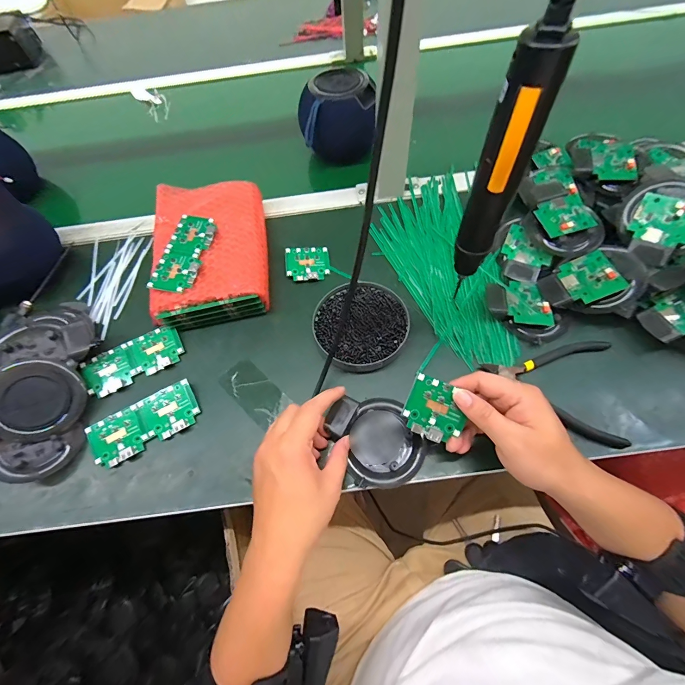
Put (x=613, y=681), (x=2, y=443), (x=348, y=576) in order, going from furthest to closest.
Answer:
(x=348, y=576)
(x=2, y=443)
(x=613, y=681)

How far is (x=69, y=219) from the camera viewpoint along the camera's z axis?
0.638 m

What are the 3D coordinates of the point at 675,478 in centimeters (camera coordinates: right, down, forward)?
(57.8, 23.5, 57.9)

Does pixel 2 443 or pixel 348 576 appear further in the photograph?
pixel 348 576

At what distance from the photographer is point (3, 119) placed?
0.901 metres

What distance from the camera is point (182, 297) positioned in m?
0.397

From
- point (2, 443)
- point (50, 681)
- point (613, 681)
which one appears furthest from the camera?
point (50, 681)

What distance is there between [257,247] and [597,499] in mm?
434

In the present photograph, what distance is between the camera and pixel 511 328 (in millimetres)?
398

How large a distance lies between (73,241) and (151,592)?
0.664 metres

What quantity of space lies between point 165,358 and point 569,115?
133.5 centimetres

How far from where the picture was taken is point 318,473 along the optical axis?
290 millimetres

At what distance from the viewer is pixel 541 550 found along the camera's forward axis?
0.433m

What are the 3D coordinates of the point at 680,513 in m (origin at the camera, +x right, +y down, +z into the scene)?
(0.293, 0.149, 0.290)

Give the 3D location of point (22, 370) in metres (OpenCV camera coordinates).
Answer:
(-0.344, 0.030, 0.360)

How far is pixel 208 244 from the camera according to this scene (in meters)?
0.426

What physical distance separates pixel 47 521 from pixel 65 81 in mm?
1158

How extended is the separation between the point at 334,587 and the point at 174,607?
454mm

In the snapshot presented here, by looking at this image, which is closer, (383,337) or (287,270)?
(383,337)

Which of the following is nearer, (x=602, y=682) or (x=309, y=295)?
(x=602, y=682)

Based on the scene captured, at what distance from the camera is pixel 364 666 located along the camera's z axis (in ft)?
1.191

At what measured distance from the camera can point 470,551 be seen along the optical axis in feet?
1.549

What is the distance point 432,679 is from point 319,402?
242 mm
